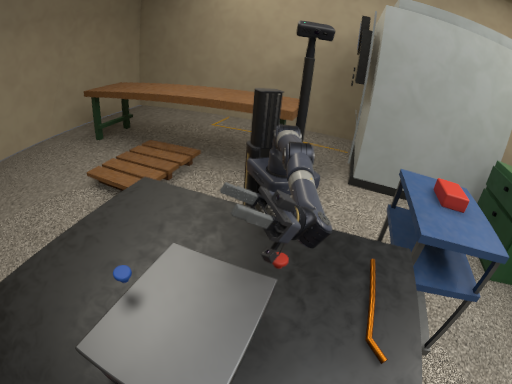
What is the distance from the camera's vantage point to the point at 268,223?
453 mm

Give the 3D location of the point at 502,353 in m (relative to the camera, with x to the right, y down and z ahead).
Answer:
(1.875, 1.228, 1.115)

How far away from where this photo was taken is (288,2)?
13.597 feet

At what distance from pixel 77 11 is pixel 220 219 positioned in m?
5.67

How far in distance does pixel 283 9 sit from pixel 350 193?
12.320 ft

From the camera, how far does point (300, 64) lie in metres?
4.67

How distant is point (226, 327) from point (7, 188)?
150.46 inches

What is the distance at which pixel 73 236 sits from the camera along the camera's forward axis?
0.80 m

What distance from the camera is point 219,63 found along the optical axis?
5.20 m

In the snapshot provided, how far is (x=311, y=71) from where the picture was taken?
117.5 cm

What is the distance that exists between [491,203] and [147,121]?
19.081 ft

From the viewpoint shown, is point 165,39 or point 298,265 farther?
point 165,39

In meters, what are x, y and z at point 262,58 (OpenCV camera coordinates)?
(0.130, -2.670, 4.858)

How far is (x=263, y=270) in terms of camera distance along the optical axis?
2.583 feet

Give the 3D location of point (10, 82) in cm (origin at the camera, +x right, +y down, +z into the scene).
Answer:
(-420.2, -187.4, 287.9)

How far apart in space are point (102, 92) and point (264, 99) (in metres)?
3.43

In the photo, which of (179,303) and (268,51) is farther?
(268,51)

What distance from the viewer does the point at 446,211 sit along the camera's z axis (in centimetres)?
106.8

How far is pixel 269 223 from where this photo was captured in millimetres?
453

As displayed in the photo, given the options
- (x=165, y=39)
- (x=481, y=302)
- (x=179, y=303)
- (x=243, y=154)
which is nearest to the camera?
(x=179, y=303)

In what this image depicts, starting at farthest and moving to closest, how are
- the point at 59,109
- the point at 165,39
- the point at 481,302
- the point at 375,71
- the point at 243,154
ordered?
the point at 165,39, the point at 59,109, the point at 243,154, the point at 375,71, the point at 481,302

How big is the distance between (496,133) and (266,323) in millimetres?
3436

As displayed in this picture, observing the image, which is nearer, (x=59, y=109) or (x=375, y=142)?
(x=375, y=142)
